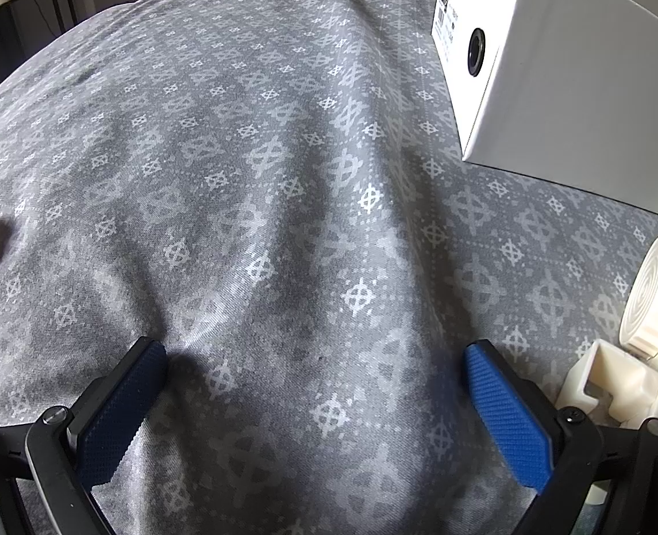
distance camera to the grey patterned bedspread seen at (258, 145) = 161 millimeters
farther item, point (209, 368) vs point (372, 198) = Point (372, 198)
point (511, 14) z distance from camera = 100 millimeters
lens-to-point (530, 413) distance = 66 millimeters
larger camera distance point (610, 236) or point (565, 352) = Point (610, 236)
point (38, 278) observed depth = 112 millimeters
